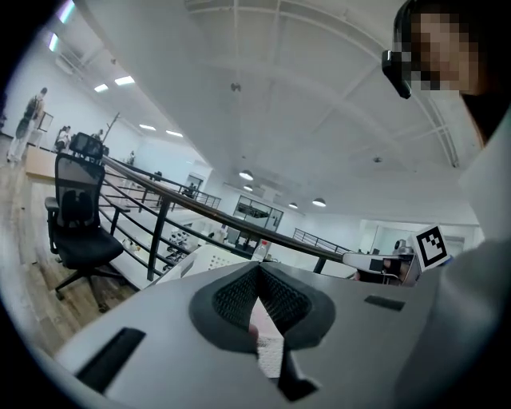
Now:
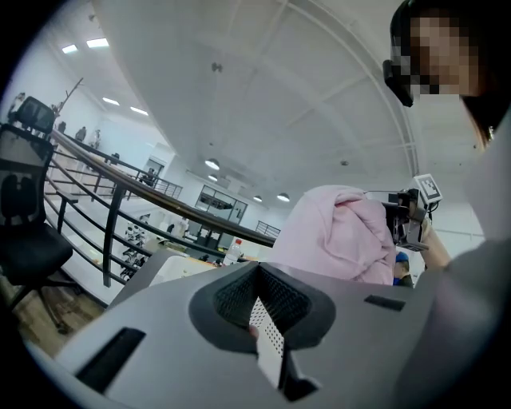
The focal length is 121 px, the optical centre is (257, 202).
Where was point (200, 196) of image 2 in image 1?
[237, 206]
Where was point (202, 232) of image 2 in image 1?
[240, 240]
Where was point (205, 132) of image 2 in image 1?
[237, 146]
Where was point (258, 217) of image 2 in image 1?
[295, 225]
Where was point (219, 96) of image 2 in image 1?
[244, 112]
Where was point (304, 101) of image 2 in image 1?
[325, 102]
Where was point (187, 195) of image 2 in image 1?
[225, 205]
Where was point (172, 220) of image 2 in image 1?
[212, 229]
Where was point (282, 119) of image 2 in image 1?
[307, 124]
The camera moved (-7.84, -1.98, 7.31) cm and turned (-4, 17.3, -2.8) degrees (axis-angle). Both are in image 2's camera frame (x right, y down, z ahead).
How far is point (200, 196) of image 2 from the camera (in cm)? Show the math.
Same point in image 1: (237, 206)
Lens distortion: small
With the camera's turn undone = (237, 206) rotated by (4, -17.3, 2.8) degrees = (196, 195)
Shift in x = 196 − 200 = -4 px, too small to triangulate
Depth by eye ≈ 654.5 cm
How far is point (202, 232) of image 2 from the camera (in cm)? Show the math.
Same point in image 1: (240, 240)
Lens distortion: small
With the camera's turn undone = (240, 240) rotated by (4, -17.3, 2.8) degrees = (199, 232)
Shift in x = 199 − 202 = -3 px, too small to triangulate
Depth by eye ≈ 767.2 cm
